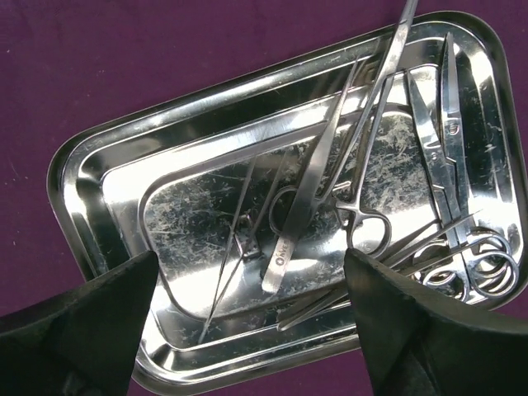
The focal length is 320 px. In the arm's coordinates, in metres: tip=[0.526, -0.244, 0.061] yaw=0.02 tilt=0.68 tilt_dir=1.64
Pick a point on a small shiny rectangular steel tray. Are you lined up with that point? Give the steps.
Small shiny rectangular steel tray: at (151, 179)
Spot straight below the gripper: (256, 232)
Error right in the image: about -0.058 m
Error up in the image: about 0.029 m
Image right, in the arm's axes = (cos(yaw), sin(yaw)) = (cos(0.02), sin(0.02)) = (1.000, 0.020)
Image up, in the arm's axes = (-sin(yaw), cos(yaw)) = (-0.020, 1.000)
Move = error right * image right + error up * image up = -0.058 * (1.000, 0.020) + 0.029 * (-0.020, 1.000) = (-0.059, 0.028) m
Goal = tip + move = (0.526, -0.244) + (-0.059, 0.028) = (0.467, -0.216) m
Distance to move = sqrt((-0.059)^2 + 0.028^2) = 0.065 m
Lined up (within 0.02 m)? 0.065 >= 0.02, so no
